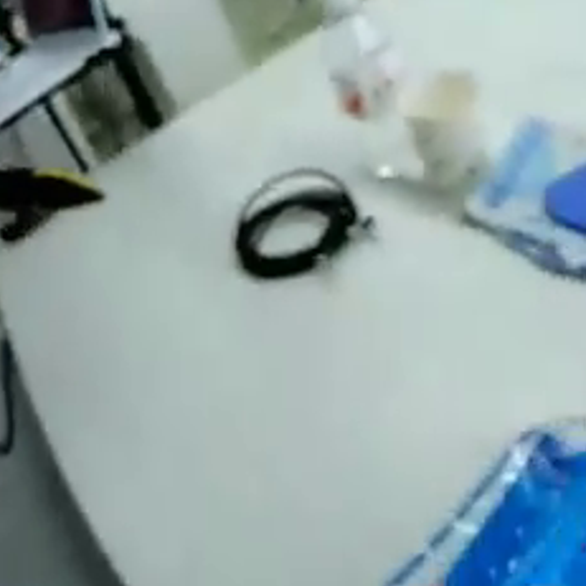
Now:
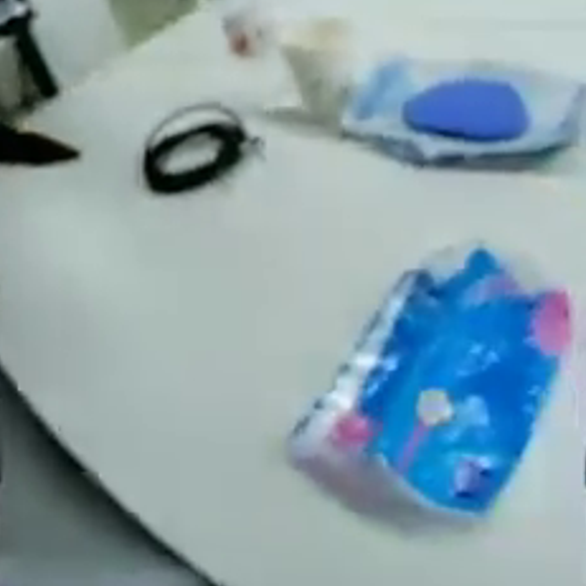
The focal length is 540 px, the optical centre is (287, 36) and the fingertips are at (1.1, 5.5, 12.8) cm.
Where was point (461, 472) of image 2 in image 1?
out of view
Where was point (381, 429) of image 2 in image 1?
out of view
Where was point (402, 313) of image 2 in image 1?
[518, 480]
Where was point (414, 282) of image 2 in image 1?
[537, 446]
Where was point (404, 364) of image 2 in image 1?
[510, 548]
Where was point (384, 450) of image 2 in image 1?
out of view
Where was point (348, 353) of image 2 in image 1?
[446, 521]
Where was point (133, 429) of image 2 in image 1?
[190, 568]
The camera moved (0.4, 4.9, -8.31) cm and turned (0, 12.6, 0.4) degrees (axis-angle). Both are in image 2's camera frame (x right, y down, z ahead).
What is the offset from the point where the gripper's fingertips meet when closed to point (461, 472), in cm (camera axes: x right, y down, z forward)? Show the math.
In image 1: out of view, so can't triangulate
Estimated depth ≈ 16.7 cm
Right of the camera ≈ 7.5 cm
Down from the camera ≈ 18.9 cm
From the fingertips = (right, down, depth) - fingertips = (7.5, 18.9, 16.7) - (1.1, 5.5, 12.8) = (6.4, 13.4, 3.9) cm
Between the fingers? no
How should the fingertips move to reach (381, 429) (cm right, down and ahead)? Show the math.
In image 1: out of view, so can't triangulate
Estimated depth ≈ 17.9 cm
Right of the camera ≈ 3.9 cm
Down from the camera ≈ 16.5 cm
From the fingertips = (right, down, depth) - fingertips = (3.9, 16.5, 17.9) - (1.1, 5.5, 12.8) = (2.8, 11.0, 5.1) cm
Between the fingers? no
